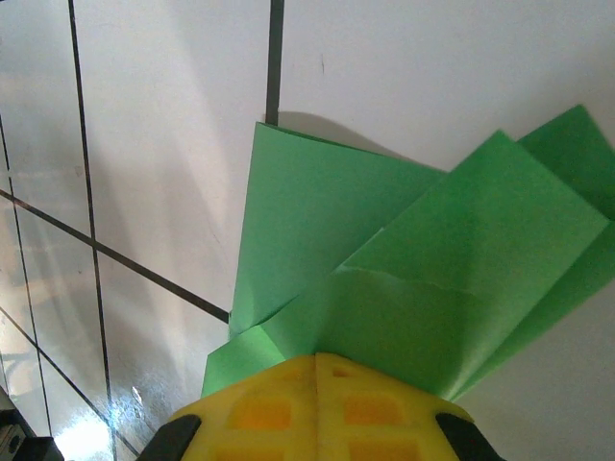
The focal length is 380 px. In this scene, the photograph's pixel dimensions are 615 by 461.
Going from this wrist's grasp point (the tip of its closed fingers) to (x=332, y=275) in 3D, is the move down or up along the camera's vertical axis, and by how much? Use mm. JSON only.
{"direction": "up", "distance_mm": 26}

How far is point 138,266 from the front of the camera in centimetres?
14.2

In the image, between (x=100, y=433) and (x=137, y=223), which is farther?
(x=100, y=433)

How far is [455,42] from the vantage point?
62 mm

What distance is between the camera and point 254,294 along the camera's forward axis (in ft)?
0.337

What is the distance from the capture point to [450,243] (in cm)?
6.7

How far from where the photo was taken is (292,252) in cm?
9.1

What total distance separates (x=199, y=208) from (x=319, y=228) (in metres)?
0.045

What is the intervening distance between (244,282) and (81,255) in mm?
112

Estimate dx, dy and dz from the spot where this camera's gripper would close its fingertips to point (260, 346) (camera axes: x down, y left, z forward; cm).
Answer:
(-0.4, 1.5, 1.0)

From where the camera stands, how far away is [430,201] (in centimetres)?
6.7

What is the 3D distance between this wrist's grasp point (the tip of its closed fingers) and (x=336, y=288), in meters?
0.025

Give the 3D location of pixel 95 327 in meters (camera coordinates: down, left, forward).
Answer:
(0.045, 0.102, 0.181)

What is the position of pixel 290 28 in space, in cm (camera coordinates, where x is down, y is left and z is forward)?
(-4.4, 0.4, 8.1)

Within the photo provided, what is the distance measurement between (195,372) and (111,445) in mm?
111

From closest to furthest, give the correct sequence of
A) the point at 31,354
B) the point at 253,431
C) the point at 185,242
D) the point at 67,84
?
the point at 253,431 < the point at 185,242 < the point at 67,84 < the point at 31,354

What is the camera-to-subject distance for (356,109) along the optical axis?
0.075 meters

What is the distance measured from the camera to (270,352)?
102 millimetres

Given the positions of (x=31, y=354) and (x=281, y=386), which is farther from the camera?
(x=31, y=354)

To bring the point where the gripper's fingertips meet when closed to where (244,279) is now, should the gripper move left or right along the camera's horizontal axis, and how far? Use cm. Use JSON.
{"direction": "left", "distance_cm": 1.9}

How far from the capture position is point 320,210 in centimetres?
8.3

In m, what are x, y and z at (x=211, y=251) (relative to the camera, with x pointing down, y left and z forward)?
(0.005, 0.028, 0.113)

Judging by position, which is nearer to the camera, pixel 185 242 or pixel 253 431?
pixel 253 431

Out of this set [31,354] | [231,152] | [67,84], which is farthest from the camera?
[31,354]

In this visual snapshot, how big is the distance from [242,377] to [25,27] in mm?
173

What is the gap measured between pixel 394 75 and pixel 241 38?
4.1 cm

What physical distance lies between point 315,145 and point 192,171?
47 mm
